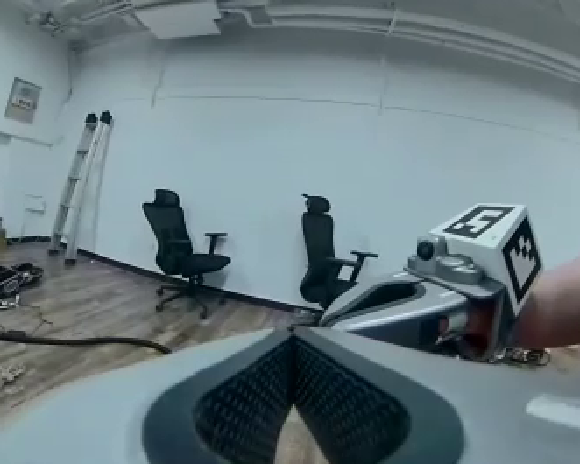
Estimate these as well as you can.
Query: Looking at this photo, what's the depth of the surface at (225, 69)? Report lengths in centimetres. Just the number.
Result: 256.7
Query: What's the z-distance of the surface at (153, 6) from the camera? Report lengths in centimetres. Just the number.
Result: 195.7
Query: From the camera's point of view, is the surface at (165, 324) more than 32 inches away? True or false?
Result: true
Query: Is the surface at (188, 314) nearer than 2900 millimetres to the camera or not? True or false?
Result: true
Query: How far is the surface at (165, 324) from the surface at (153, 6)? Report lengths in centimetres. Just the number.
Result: 305.4
